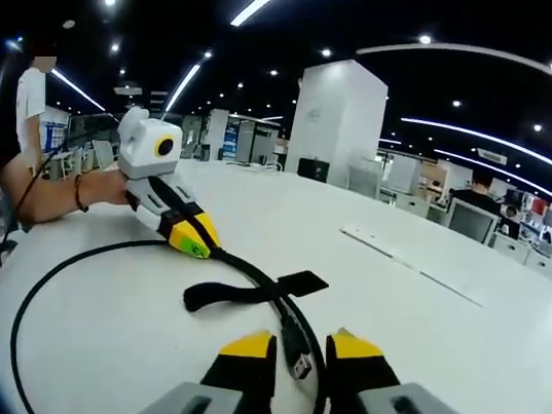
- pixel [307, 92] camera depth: 3.02 metres.
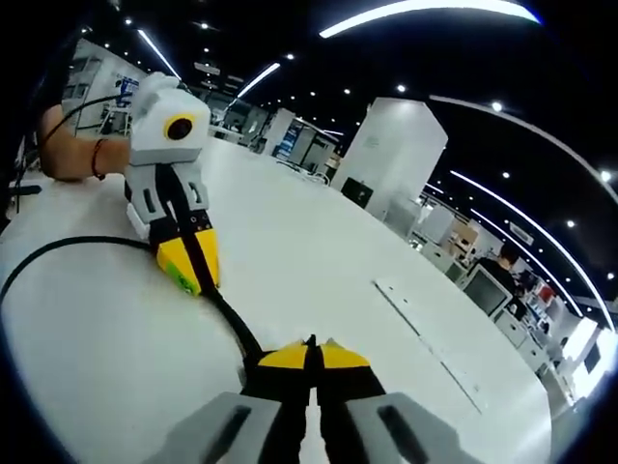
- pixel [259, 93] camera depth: 4.67 metres.
